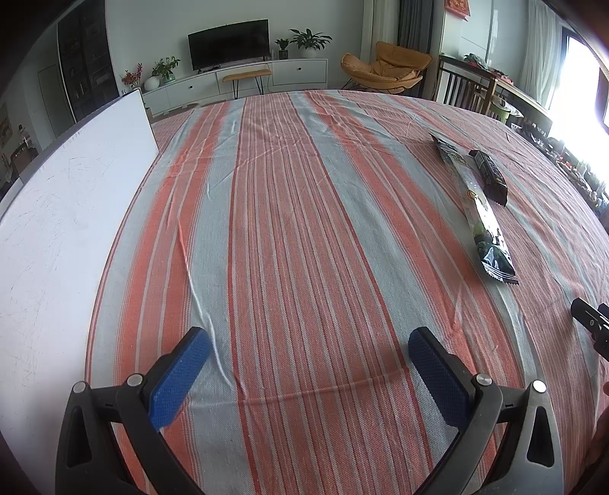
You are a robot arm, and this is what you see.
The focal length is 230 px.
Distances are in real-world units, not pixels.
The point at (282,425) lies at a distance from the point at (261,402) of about 1.5 cm.
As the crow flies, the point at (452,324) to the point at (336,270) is 8.1 cm.
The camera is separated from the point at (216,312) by 12.5 cm.
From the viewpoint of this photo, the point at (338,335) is 11.9 cm away.
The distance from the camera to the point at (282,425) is 9.1 cm.
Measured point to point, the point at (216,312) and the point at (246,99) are 45.4 cm apart.
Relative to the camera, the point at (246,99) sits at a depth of 38.6 cm.
